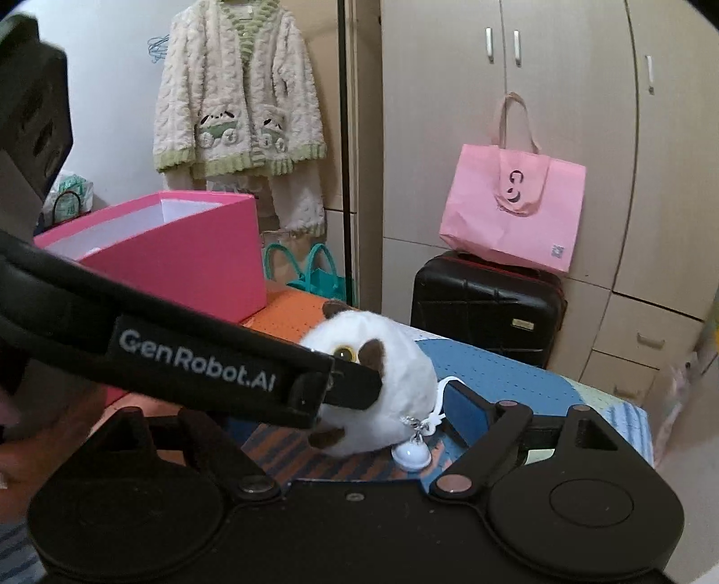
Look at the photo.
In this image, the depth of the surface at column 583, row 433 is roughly 7.4 cm.
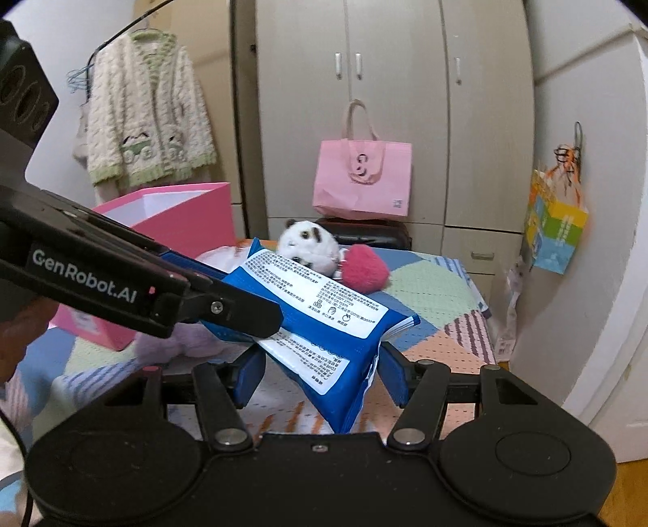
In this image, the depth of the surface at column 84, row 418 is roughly 5.0 cm.
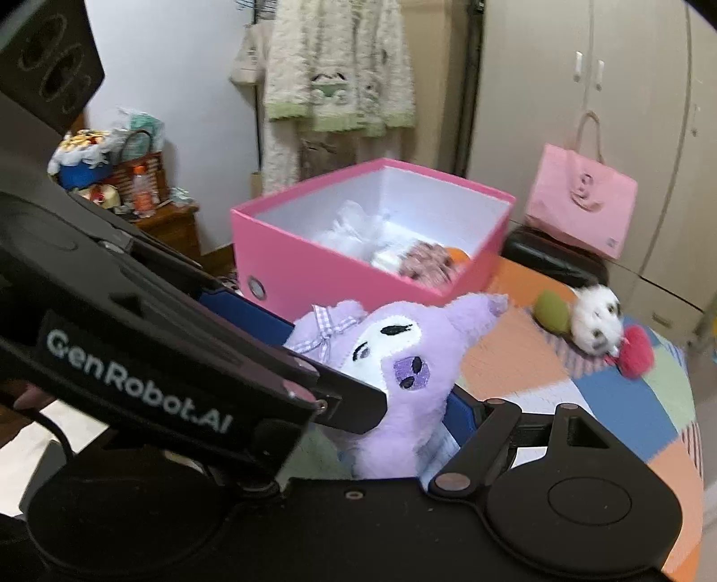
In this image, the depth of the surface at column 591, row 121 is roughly 69.9 cm.
